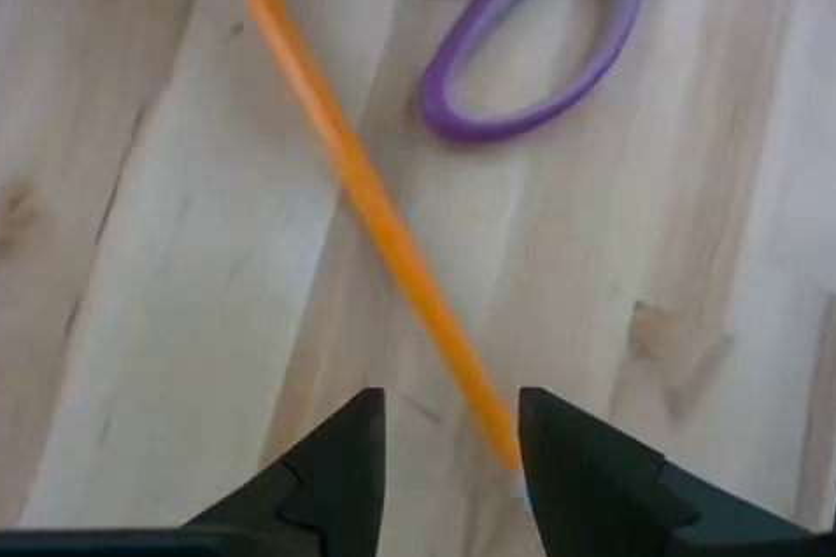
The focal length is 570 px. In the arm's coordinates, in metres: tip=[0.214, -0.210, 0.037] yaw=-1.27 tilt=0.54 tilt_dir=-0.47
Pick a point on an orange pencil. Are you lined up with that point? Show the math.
Orange pencil: at (381, 212)
Where the gripper would land: (390, 395)
Gap right in the picture ~ -0.003 m
Gap up in the picture ~ 0.045 m
Picture right, in the arm's axes = (cos(yaw), sin(yaw)) = (cos(-1.27), sin(-1.27)) = (0.296, -0.955)
Picture up, in the arm's axes = (-sin(yaw), cos(yaw)) = (0.955, 0.296)
Move = gap right * picture right + gap up * picture up = -0.003 * (0.296, -0.955) + 0.045 * (0.955, 0.296) = (0.042, 0.016) m
Goal = tip + move = (0.214, -0.210) + (0.042, 0.016) = (0.256, -0.194) m
Distance to move = sqrt(0.042**2 + 0.016**2) = 0.045 m
Lined up (within 0.02 m)? 0.045 >= 0.02, so no
